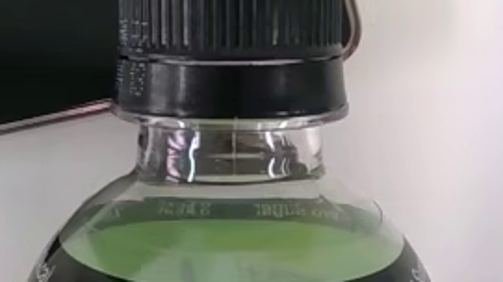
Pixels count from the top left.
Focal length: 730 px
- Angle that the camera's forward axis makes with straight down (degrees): 9
